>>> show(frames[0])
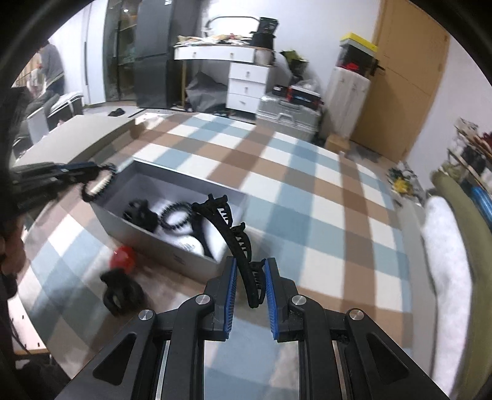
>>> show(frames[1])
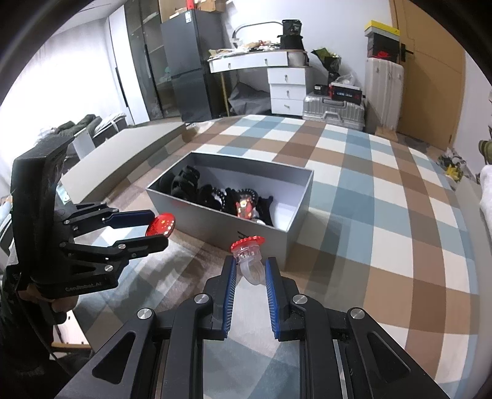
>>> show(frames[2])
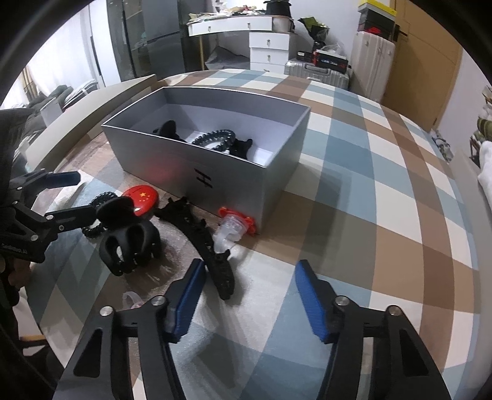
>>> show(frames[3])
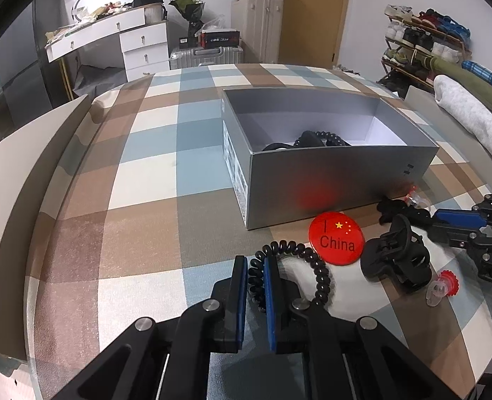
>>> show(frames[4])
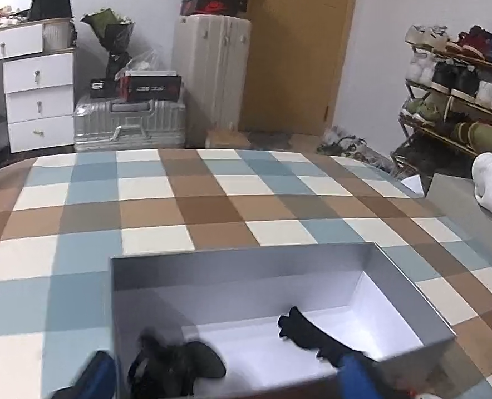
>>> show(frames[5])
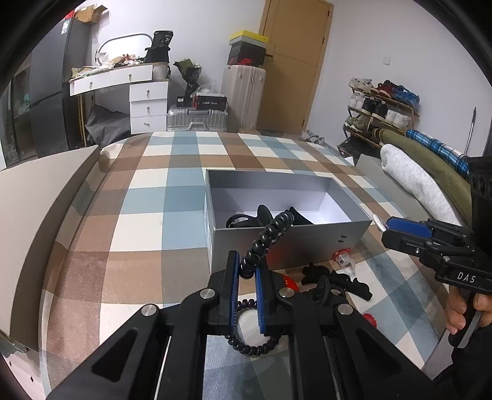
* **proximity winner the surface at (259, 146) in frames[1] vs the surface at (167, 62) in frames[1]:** The surface at (259, 146) in frames[1]
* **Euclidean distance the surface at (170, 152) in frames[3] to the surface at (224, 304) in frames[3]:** 0.2 m
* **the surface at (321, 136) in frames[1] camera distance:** 0.4 m
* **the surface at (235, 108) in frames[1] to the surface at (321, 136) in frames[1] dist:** 1.7 m
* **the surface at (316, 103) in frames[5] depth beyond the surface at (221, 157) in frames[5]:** 1.7 m
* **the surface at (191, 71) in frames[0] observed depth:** 1.7 m
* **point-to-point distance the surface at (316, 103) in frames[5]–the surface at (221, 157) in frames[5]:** 2.3 m
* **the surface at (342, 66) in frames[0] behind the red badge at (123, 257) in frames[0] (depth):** 0.9 m
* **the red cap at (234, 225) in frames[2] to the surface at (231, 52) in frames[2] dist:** 2.3 m
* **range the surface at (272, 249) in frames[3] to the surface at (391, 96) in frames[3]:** 0.6 m
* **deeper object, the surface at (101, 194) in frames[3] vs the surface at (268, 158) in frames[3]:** The surface at (101, 194) in frames[3]
